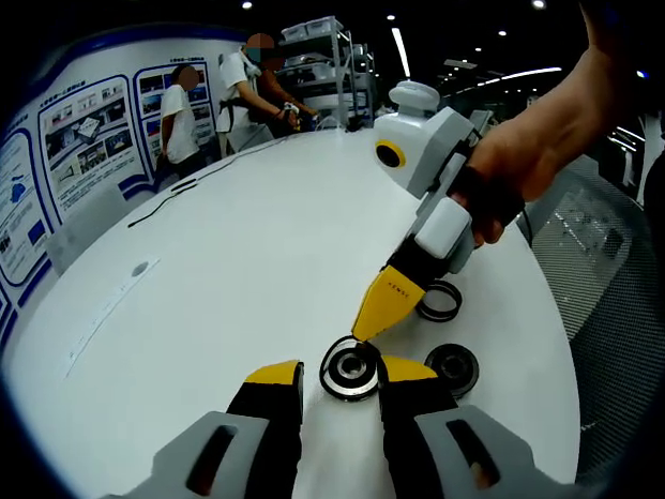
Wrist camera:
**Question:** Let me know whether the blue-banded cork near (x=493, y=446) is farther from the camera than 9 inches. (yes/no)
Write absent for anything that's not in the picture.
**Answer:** absent

**Question:** closest to cam between the surface at (x=187, y=359) and the wheel near (x=350, y=366)? Write absent for anything that's not in the picture.
**Answer:** The wheel near (x=350, y=366).

